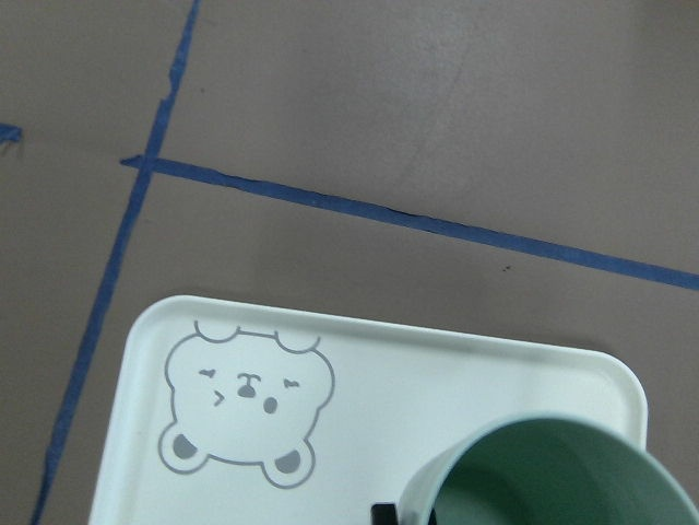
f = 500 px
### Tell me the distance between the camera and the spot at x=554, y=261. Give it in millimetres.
320 mm

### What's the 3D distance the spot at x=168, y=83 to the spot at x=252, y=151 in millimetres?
74 mm

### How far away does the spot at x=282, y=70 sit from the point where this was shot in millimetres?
339 mm

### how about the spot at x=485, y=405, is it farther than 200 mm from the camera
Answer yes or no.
Yes

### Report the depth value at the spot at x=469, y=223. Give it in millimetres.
323 mm

